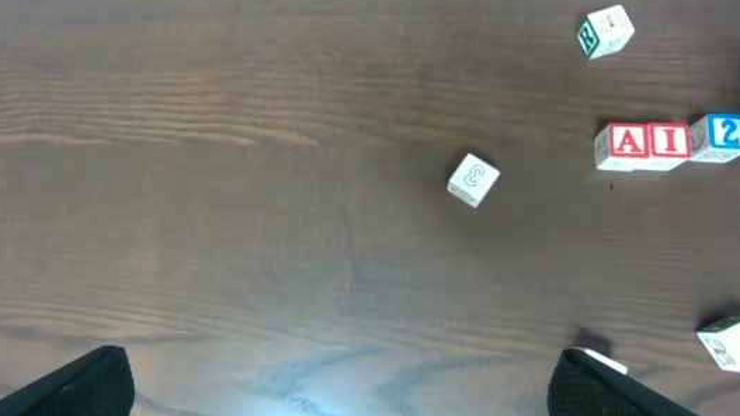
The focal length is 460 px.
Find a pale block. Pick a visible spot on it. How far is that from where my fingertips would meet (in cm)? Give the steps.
Where the fingertips would meet: pixel (331, 371), depth ≈ 9.5 cm
Pale block: pixel (475, 176), depth ≈ 37.3 cm
Forward = object depth - fingertip depth = 37.3 - 9.5 = 27.8 cm
Right of the fingertips ≈ 11.5 cm
Down from the fingertips ≈ -6.1 cm
Straight-line distance = sqrt(forward^2 + right^2 + down^2) = sqrt(27.8^2 + 11.5^2 + (-6.1)^2) = 30.7 cm
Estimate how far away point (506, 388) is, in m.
0.358
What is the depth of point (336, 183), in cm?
42.0
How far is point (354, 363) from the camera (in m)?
0.379
